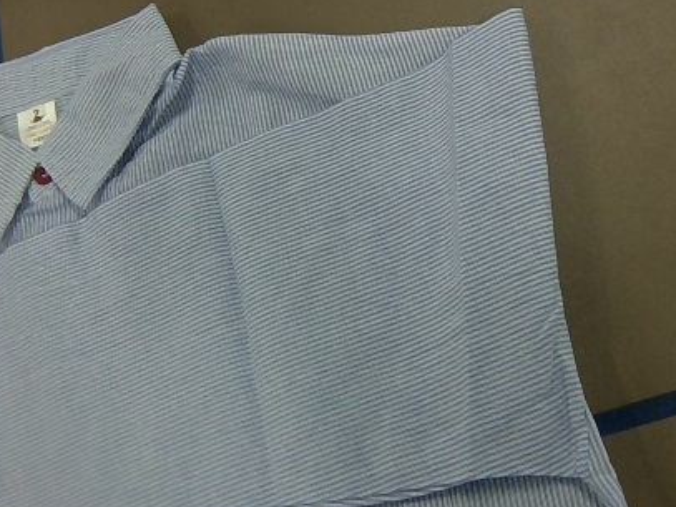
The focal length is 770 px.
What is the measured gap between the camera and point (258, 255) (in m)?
0.398

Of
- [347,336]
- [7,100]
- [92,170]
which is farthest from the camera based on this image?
[7,100]

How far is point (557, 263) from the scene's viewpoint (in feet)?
1.158

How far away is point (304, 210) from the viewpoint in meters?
0.397

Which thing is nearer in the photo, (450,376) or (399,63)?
(450,376)

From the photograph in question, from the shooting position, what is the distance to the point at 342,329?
37.4 cm

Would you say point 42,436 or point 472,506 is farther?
point 42,436

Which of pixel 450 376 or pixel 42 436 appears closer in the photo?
pixel 450 376

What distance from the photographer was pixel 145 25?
44.4 centimetres

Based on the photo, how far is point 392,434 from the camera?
0.354 metres

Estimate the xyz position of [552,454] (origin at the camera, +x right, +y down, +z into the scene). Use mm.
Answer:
(91, 86, 326)

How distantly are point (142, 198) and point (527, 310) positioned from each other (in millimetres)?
217

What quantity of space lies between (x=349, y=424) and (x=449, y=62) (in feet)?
0.603

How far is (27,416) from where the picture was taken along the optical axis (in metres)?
0.419

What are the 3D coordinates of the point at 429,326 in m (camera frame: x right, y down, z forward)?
(0.043, 0.034, 0.359)

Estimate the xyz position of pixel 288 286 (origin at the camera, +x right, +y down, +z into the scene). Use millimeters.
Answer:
(-24, 16, 388)

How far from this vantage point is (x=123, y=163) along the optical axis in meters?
0.442

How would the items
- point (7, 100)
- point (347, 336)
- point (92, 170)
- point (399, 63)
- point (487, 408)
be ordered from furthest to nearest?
1. point (7, 100)
2. point (92, 170)
3. point (399, 63)
4. point (347, 336)
5. point (487, 408)

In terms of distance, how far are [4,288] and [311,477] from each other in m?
0.206

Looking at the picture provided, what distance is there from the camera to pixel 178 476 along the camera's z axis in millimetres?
384

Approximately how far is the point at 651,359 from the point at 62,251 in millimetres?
310

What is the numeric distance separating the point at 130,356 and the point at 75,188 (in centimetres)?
10.1
